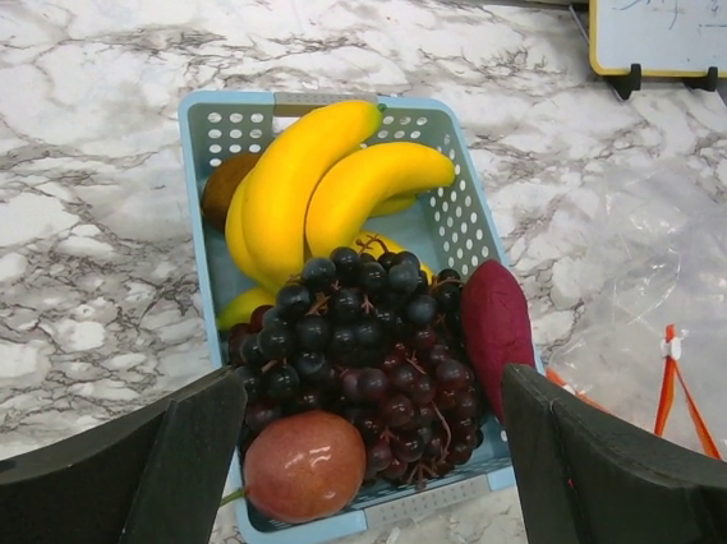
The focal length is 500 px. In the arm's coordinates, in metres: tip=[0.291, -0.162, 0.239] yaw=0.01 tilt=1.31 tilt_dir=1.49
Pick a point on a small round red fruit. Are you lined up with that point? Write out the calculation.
Small round red fruit: pixel (304, 464)
Where the gripper would land if lowered vertically: (307, 442)
Error right in the picture: about -0.001 m
Error up in the picture: about -0.011 m
Picture right, in the arm's axes = (cos(yaw), sin(yaw)) = (cos(0.01), sin(0.01)) = (1.000, 0.010)
Picture up, in the arm's axes = (-sin(yaw), cos(yaw)) = (-0.010, 1.000)
Move = error right * picture right + error up * picture up = -0.001 * (1.000, 0.010) + (-0.011) * (-0.010, 1.000) = (-0.001, -0.011) m
Target = tip + move = (0.291, -0.162) + (-0.001, -0.011) = (0.290, -0.173) m
Distance to move = sqrt((-0.001)^2 + (-0.011)^2) = 0.011 m
Lined up (within 0.02 m)? 0.011 < 0.02, so yes
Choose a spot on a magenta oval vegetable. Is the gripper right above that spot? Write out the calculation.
Magenta oval vegetable: pixel (493, 319)
Where the gripper would land if lowered vertically: (307, 442)
Error right in the picture: about 0.112 m
Error up in the picture: about 0.081 m
Picture right, in the arm's axes = (cos(yaw), sin(yaw)) = (cos(0.01), sin(0.01)) = (1.000, 0.010)
Picture up, in the arm's axes = (-sin(yaw), cos(yaw)) = (-0.010, 1.000)
Move = error right * picture right + error up * picture up = 0.112 * (1.000, 0.010) + 0.081 * (-0.010, 1.000) = (0.111, 0.082) m
Target = tip + move = (0.291, -0.162) + (0.111, 0.082) = (0.402, -0.080) m
Distance to move = sqrt(0.111^2 + 0.082^2) = 0.138 m
Lined up (within 0.02 m)? 0.138 >= 0.02, so no
